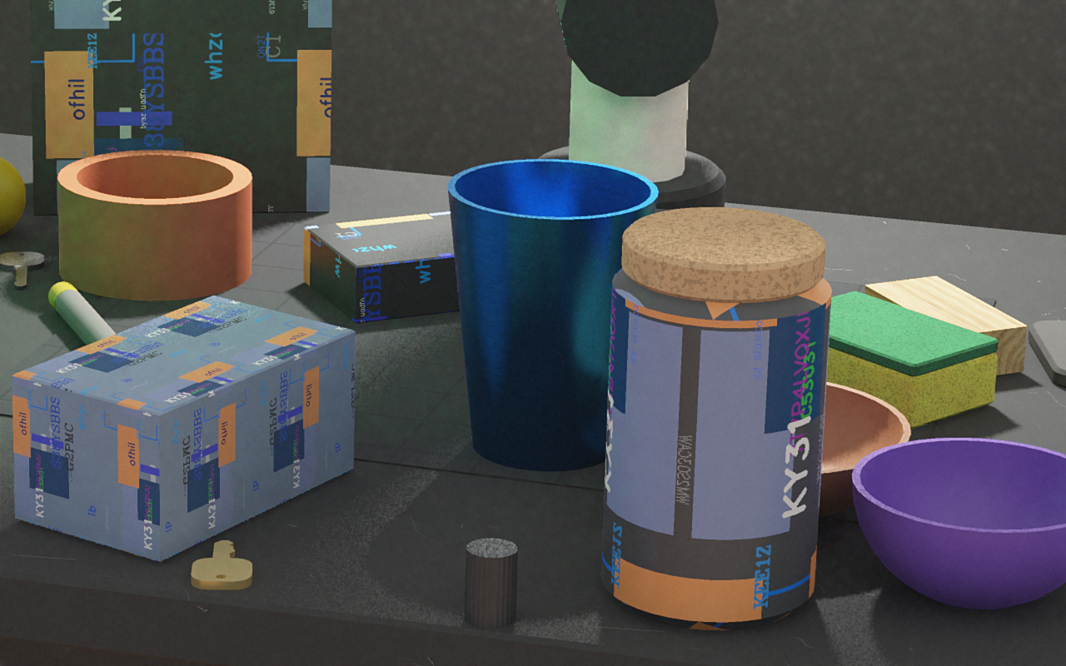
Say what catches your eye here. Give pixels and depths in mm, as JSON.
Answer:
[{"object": "cup", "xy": [540, 303], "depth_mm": 1447}]

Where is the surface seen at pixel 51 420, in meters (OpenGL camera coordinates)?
(-0.190, -0.035, -1.386)

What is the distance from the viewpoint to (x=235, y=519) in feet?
4.626

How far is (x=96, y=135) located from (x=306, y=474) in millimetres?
407

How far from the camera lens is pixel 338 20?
215.8cm

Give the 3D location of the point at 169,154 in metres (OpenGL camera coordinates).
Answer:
(-0.180, 0.089, -1.745)

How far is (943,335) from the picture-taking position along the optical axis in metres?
1.568

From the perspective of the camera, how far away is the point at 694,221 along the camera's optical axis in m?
1.332

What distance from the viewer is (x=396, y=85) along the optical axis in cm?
216.2

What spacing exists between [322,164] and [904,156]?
43.4cm

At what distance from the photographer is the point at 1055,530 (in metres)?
1.321

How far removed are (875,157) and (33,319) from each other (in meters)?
0.638

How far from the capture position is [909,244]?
1.804 m

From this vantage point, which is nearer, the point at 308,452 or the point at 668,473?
the point at 668,473

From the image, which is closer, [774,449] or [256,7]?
[774,449]

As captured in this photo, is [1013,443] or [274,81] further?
[274,81]

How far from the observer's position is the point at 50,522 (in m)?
1.401

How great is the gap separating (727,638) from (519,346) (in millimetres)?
190
